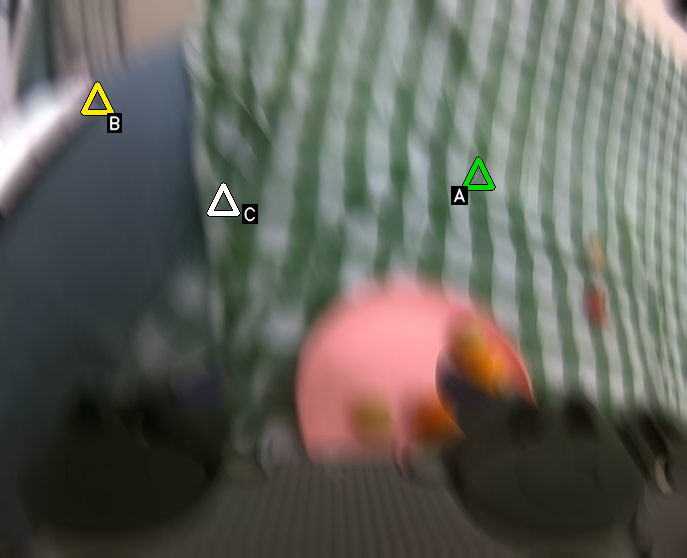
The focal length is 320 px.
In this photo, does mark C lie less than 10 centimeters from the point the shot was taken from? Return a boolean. false
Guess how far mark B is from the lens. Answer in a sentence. Measured from the camera, mark B is 15.5 centimeters away.
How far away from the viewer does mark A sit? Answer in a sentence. Relative to the camera, mark A sits at a depth of 41.9 centimeters.
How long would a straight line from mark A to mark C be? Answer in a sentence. The Euclidean distance from mark A to mark C measures 34.9 centimeters.
